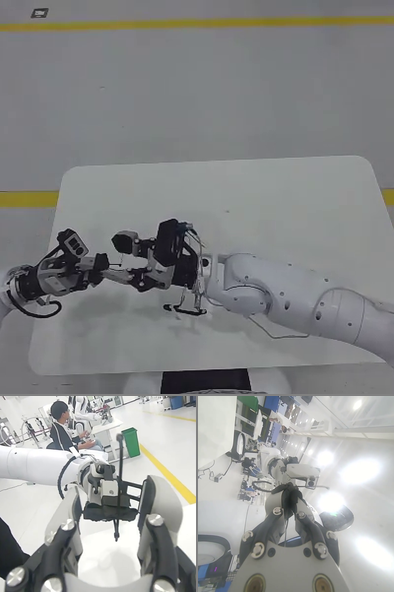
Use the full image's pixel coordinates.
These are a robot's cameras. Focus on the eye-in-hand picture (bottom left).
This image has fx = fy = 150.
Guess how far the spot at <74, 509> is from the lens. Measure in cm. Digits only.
10
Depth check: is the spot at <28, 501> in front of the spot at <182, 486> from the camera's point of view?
Nope.
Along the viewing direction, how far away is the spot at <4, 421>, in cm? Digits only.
564
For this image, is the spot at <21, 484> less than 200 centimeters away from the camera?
Nope.
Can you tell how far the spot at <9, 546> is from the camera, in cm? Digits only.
73
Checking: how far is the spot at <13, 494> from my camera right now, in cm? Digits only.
319
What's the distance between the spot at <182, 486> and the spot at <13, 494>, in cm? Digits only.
312
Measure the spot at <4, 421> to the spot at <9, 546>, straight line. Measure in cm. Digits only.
649
